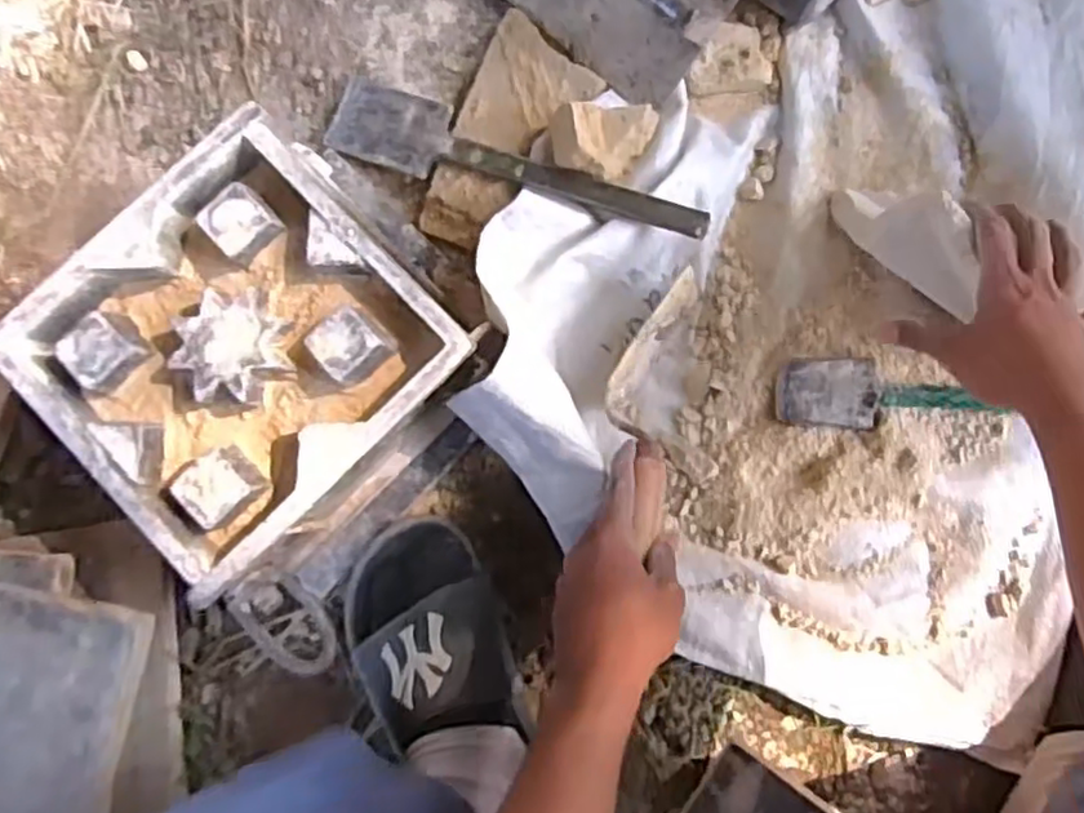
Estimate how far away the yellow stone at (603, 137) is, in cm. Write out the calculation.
Edges: (547, 129), (658, 129)
Real size: about 8.4 cm
Apparent size = 658 - 547 = 111 px
Focal length: about 820 px
Distance from the camera = focal length * real size / apparent size = 820 * 8.4 / 111 = 62.1 cm
